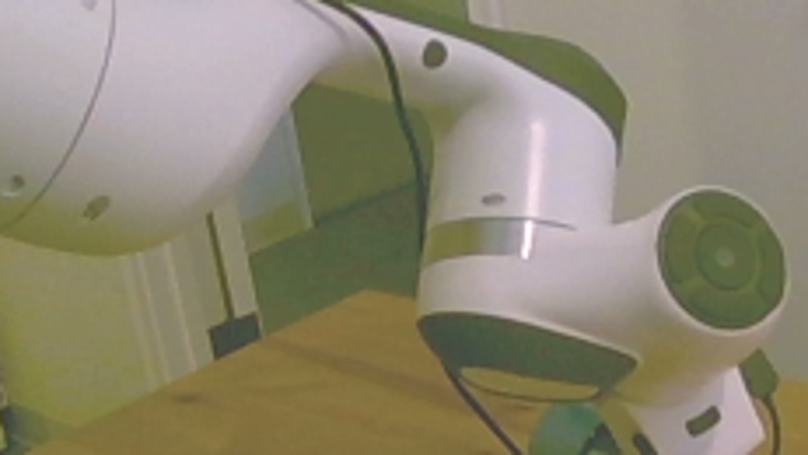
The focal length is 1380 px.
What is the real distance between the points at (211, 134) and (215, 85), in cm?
1.9
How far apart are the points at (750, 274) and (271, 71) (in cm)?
24.0
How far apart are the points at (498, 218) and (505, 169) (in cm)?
2.6
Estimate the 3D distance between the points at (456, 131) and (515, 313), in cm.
10.2
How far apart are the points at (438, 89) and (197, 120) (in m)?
0.18
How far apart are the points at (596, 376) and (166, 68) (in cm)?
26.4
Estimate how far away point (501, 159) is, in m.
0.67
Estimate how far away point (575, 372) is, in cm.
65.6
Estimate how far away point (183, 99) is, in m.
0.51
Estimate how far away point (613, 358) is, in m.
0.66
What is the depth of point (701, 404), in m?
0.76
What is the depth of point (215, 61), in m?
0.52
